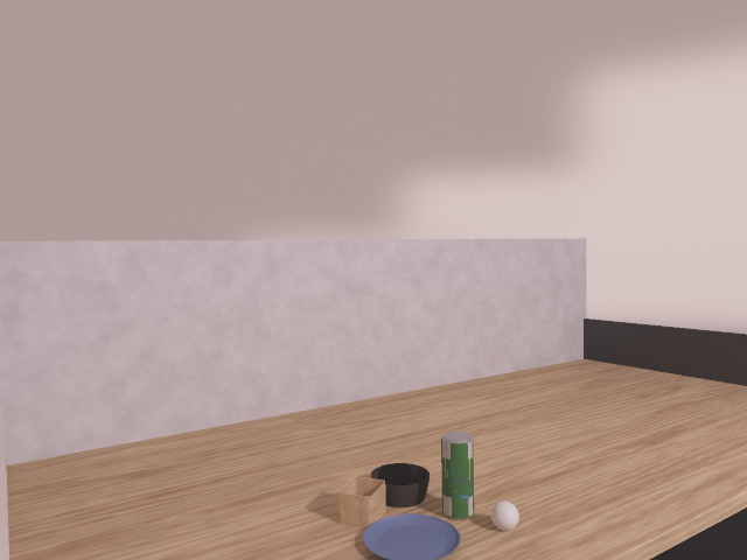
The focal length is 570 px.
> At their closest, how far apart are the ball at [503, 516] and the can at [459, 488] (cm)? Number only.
3.8
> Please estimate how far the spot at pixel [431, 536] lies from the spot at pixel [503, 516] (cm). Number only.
11.6
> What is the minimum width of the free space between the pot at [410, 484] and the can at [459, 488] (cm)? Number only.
3.8
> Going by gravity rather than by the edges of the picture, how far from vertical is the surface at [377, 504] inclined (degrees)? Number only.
0
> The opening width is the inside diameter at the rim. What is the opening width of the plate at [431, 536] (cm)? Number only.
14.3
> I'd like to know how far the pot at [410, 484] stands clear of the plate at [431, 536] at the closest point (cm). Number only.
4.6
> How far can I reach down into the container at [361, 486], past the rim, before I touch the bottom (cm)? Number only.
5.0
